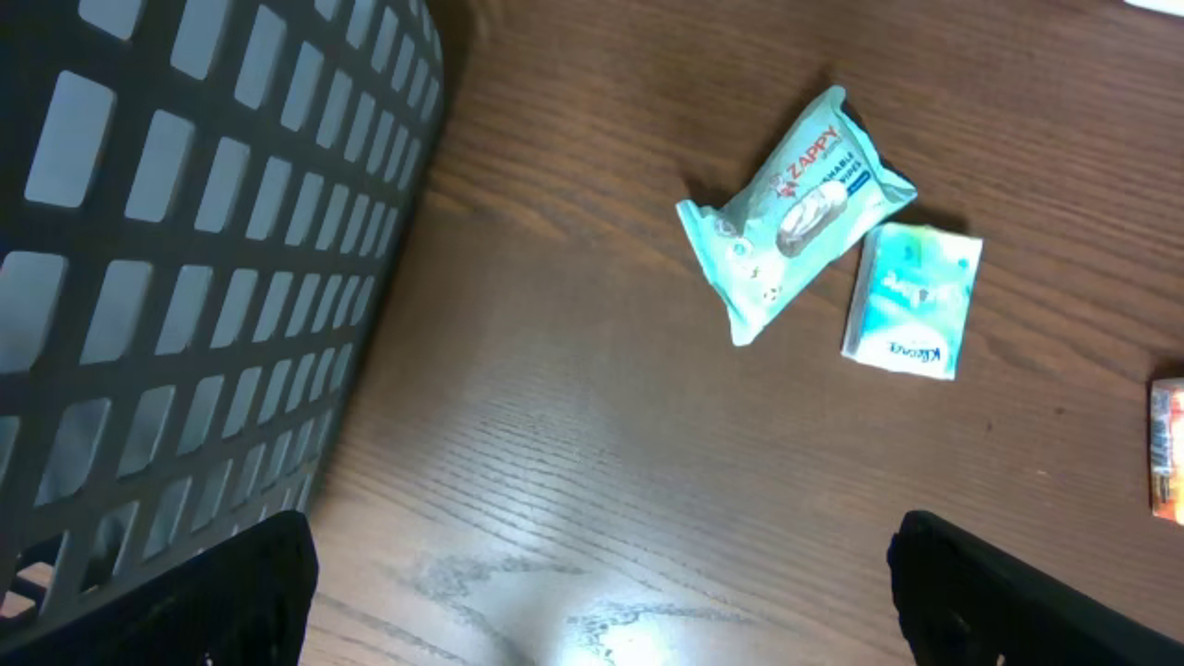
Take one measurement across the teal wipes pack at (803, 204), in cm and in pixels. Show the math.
Actual size ≈ 10.4 cm
Endpoints: (706, 278), (876, 149)
Apparent size = √((876 − 706)² + (278 − 149)²) = 213 px
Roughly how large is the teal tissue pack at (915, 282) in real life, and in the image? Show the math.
Actual size ≈ 7.4 cm
Endpoints: (896, 371), (927, 228)
Apparent size = √((927 − 896)² + (371 − 228)²) = 146 px
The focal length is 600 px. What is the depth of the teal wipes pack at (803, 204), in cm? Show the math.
Depth = focal length × actual size ÷ apparent size = 600 × 10.4 ÷ 213 = 29.3 cm
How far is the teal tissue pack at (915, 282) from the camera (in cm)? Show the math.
Depth = focal length × actual size ÷ apparent size = 600 × 7.4 ÷ 146 = 30.4 cm
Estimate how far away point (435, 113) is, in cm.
31.6
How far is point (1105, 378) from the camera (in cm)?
32.5
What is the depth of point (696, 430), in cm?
34.3
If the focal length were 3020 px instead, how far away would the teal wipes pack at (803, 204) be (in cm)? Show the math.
Depth = focal length × actual size ÷ apparent size = 3020 × 10.4 ÷ 213 = 147.5 cm
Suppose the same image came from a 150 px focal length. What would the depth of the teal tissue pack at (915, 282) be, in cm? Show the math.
Depth = focal length × actual size ÷ apparent size = 150 × 7.4 ÷ 146 = 7.6 cm
